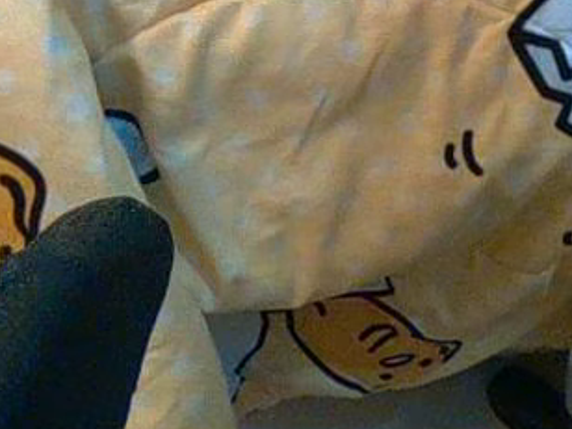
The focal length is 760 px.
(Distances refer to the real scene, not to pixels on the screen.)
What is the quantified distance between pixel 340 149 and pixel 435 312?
0.219 meters

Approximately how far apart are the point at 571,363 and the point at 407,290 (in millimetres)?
149

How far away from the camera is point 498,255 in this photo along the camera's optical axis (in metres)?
0.490

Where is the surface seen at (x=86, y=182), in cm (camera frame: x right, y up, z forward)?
(-8.4, 1.3, 32.8)

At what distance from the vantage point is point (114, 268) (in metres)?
0.085

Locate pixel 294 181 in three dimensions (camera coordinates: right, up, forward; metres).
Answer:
(0.005, 0.017, 0.403)

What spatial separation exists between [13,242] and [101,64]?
9.2cm

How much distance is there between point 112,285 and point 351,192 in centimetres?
32.8

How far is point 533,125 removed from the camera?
379mm

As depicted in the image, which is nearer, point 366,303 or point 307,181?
point 307,181

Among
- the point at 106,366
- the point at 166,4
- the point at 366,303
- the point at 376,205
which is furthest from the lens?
the point at 366,303

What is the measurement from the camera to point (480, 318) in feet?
1.826

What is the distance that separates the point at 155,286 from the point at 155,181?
0.304 m

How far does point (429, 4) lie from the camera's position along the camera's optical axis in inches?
14.10

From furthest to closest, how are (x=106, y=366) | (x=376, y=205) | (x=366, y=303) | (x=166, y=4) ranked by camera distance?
(x=366, y=303) > (x=376, y=205) > (x=166, y=4) > (x=106, y=366)

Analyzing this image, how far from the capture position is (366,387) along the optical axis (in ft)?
2.210

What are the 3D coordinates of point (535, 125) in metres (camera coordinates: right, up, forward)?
(0.128, 0.045, 0.379)

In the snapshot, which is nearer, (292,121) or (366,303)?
(292,121)

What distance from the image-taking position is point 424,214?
1.347 feet

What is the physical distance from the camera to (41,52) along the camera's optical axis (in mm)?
313

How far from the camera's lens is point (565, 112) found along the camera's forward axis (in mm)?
377
